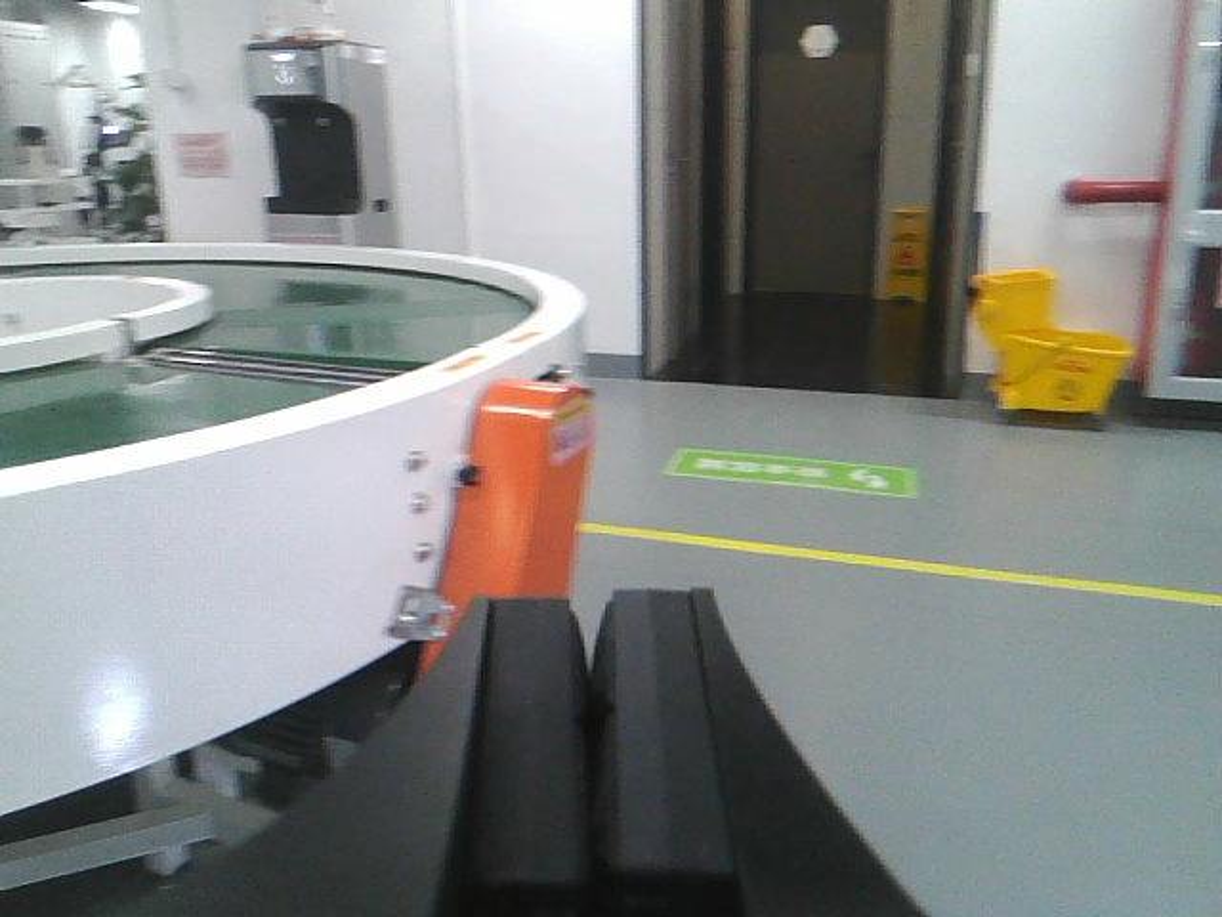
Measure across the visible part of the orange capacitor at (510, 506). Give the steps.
Real span ≈ 12.5 cm
Edge pixels: (458, 498), (577, 518)
Span in the image = √((577 - 458)² + (518 - 498)²) = 121 px
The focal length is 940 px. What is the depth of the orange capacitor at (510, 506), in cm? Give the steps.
Distance from the camera = focal length × real span / span in the image = 940 × 12.5 / 121 = 97.1 cm
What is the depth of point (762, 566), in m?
2.388
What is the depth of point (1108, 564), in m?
2.381
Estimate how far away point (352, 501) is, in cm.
82.0
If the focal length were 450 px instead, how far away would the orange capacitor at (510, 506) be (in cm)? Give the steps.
Distance from the camera = focal length × real span / span in the image = 450 × 12.5 / 121 = 46.5 cm
